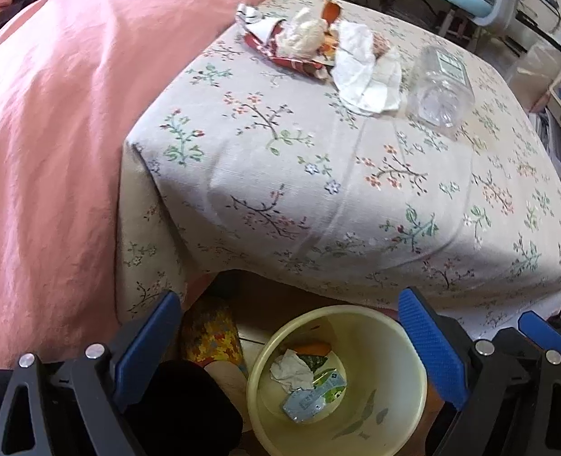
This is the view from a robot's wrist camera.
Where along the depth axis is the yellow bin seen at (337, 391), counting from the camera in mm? ~437 millimeters
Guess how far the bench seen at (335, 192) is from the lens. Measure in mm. ~169 millimeters
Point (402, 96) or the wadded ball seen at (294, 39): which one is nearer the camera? the wadded ball seen at (294, 39)
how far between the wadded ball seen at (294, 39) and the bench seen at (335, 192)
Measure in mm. ~156 millimeters
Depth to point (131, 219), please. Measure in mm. ~192 millimeters
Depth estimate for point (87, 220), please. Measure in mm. ~154 millimeters
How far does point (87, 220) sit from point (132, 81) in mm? ~123 millimeters
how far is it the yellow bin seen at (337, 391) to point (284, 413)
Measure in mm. ~105 millimeters
